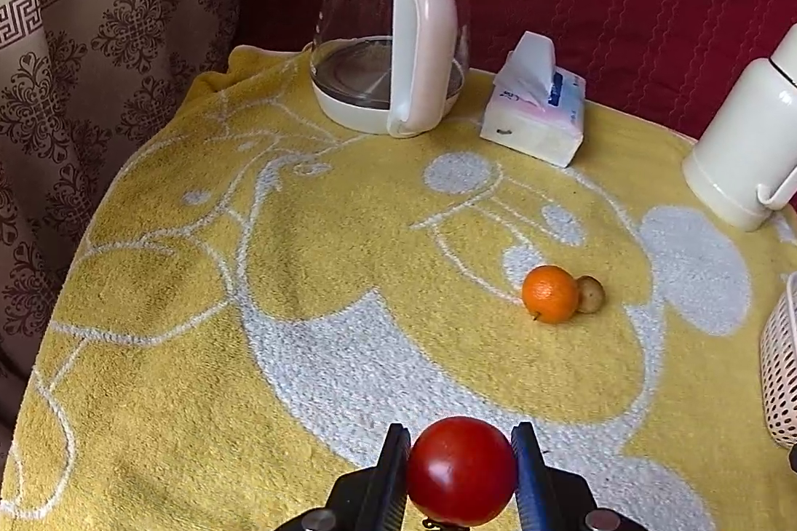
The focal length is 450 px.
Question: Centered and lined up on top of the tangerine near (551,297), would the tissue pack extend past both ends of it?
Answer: yes

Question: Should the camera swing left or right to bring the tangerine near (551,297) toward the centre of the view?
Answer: right

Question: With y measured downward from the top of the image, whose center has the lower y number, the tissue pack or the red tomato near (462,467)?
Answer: the tissue pack

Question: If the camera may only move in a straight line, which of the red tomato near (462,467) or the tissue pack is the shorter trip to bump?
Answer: the red tomato

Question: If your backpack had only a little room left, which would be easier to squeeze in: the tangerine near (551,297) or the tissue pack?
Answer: the tangerine

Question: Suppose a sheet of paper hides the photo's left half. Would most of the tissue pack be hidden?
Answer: no

